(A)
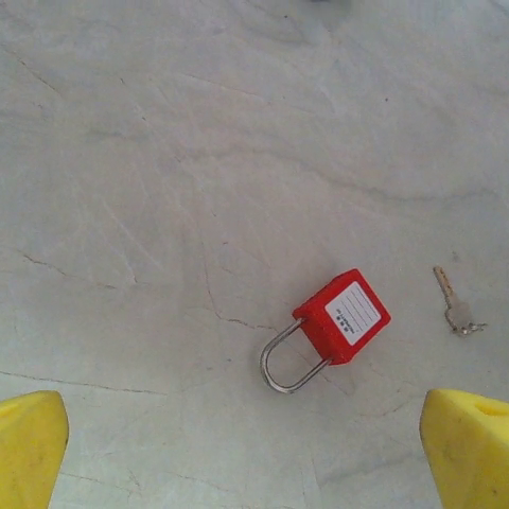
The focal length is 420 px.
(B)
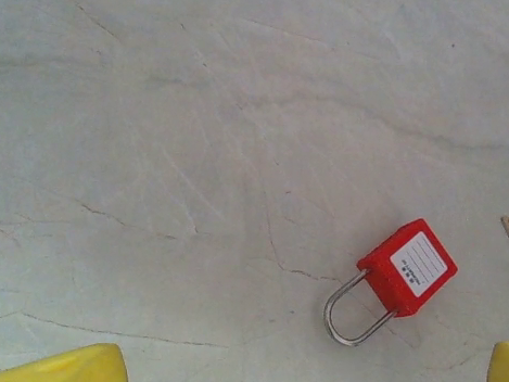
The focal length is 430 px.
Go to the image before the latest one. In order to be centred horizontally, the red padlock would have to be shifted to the left.
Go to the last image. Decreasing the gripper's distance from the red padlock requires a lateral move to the right.
